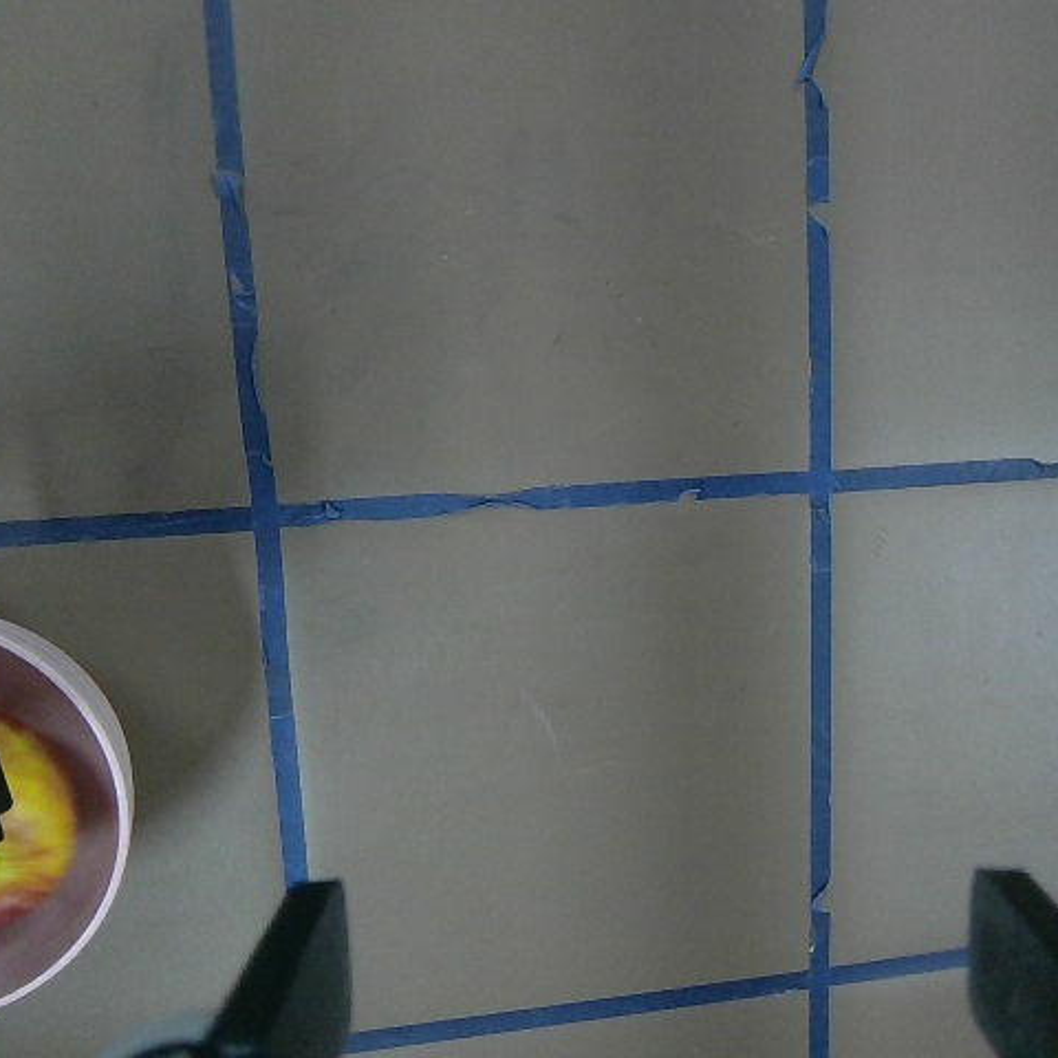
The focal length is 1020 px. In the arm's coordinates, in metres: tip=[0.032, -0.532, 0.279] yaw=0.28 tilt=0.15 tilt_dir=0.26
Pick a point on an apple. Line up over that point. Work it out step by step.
Apple: at (1, 882)
Spot straight below the gripper: (510, 607)
Gap right in the picture ≈ -0.192 m
Gap up in the picture ≈ -0.086 m
Picture right, in the arm's axes = (cos(yaw), sin(yaw)) = (cos(0.28), sin(0.28)) = (0.961, 0.276)
Picture up, in the arm's axes = (-sin(yaw), cos(yaw)) = (-0.276, 0.961)
Move = gap right × picture right + gap up × picture up = -0.192 × (0.961, 0.276) + (-0.086) × (-0.276, 0.961) = (-0.161, -0.136) m
Target = tip + move = (0.032, -0.532) + (-0.161, -0.136) = (-0.129, -0.668) m
Distance to move = √((-0.161)² + (-0.136)²) = 0.211 m
Lined up to begin with (within 0.02 m)? 0.211 ≥ 0.02, so no
